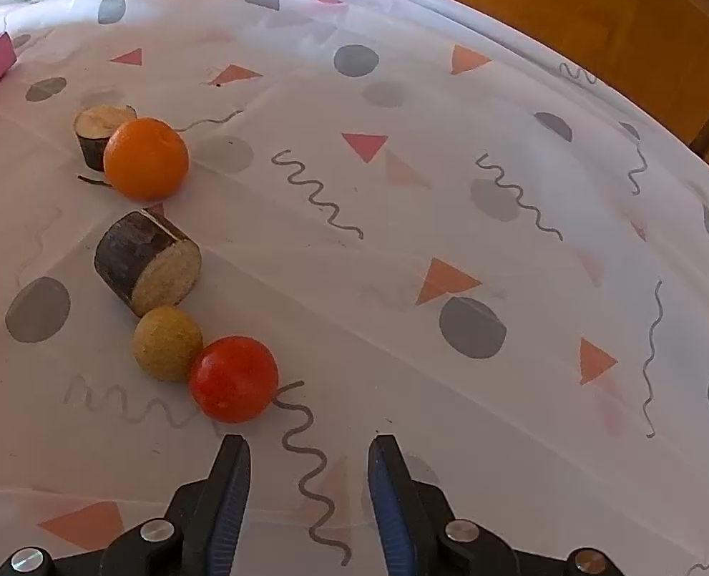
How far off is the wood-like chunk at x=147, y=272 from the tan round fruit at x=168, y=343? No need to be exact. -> 26 millimeters
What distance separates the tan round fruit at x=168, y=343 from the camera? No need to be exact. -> 138 millimeters
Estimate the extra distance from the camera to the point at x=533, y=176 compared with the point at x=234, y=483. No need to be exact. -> 158 millimeters
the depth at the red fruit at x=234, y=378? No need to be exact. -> 134 millimeters
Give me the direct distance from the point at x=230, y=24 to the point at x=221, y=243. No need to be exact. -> 207 millimeters
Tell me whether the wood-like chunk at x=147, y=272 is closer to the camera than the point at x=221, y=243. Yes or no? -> yes
